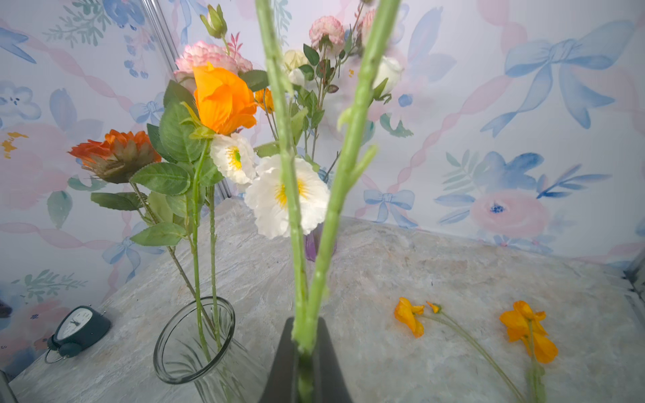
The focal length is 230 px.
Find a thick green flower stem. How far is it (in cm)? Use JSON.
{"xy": [307, 339], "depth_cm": 7.8}
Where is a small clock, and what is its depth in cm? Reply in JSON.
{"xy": [84, 326], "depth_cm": 51.2}
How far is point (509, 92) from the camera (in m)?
0.431
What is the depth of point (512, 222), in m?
0.543
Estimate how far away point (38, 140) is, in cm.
51.8
